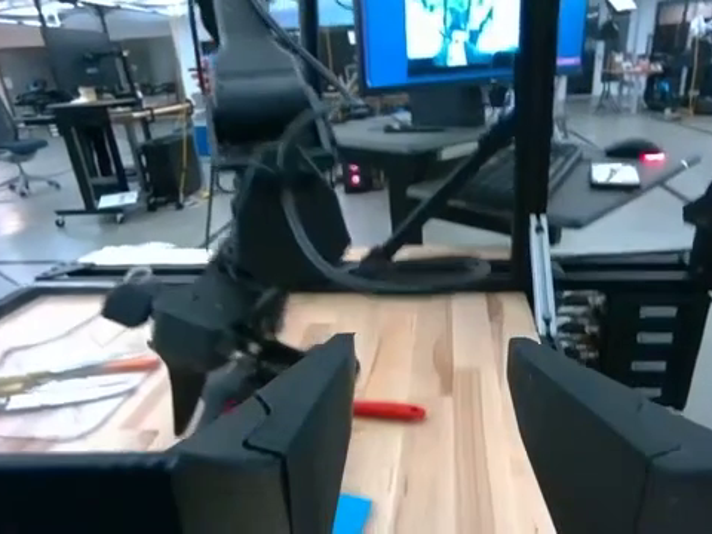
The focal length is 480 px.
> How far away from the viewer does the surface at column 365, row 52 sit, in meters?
0.864
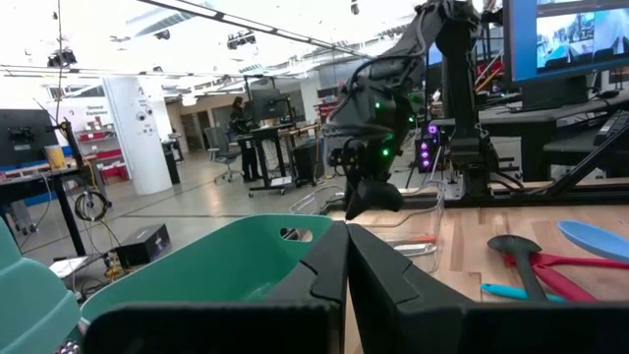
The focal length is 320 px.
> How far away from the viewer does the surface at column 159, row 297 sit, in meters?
0.372
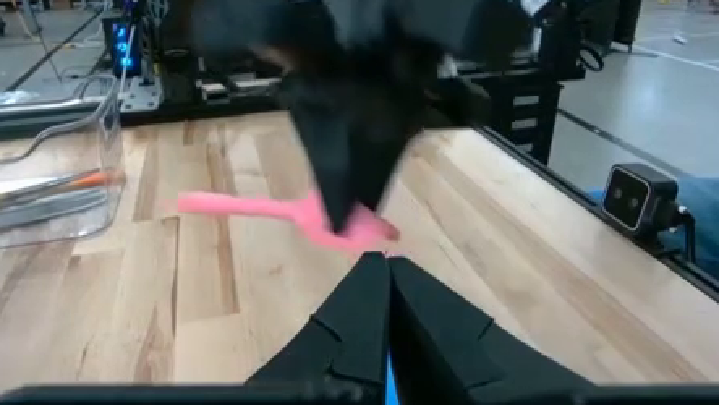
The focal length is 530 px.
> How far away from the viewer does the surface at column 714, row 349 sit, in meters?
0.279
